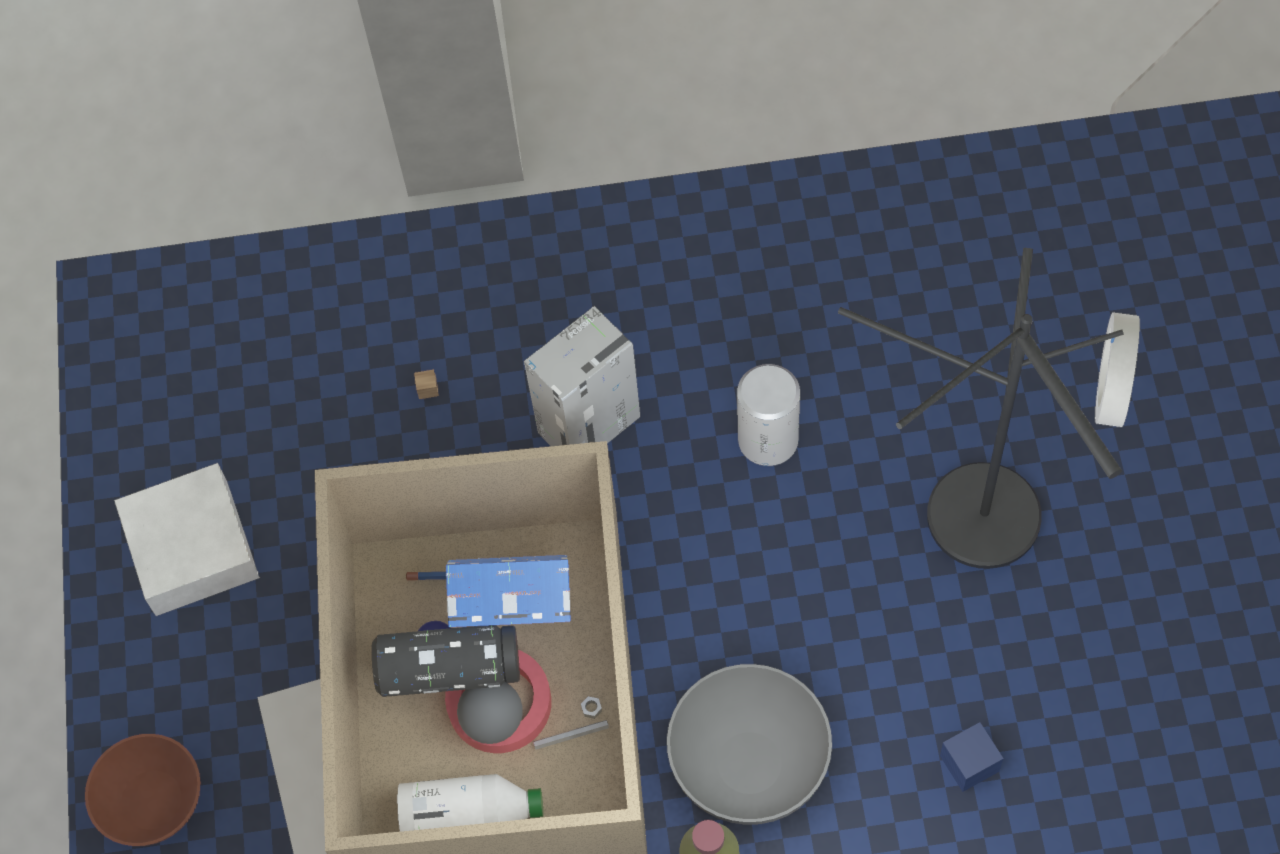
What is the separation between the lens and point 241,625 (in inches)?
96.21

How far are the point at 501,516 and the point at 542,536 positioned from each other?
5.4cm

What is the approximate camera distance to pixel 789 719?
92.44 inches

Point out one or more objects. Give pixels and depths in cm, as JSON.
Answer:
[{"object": "jar", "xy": [445, 660], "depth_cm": 226.6}, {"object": "nut", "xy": [588, 702], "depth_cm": 237.7}]

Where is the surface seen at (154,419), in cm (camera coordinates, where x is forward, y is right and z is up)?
(255.9, -54.5, 0.8)

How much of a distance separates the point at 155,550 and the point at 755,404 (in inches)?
25.92

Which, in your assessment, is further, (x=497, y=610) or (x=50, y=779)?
(x=50, y=779)

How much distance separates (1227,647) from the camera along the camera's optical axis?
93.74 inches

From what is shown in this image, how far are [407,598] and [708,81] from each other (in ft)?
5.397

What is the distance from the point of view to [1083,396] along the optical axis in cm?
251.7

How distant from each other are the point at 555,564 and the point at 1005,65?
72.93 inches

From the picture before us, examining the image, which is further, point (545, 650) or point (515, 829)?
point (545, 650)

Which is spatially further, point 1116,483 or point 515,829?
point 1116,483

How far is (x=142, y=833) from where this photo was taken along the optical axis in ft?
7.670

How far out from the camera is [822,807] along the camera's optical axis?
232.6 cm

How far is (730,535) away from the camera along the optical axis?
2464 millimetres

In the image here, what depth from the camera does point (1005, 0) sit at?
12.788 ft

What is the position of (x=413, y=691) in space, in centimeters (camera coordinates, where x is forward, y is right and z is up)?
(228.1, -22.7, -26.5)
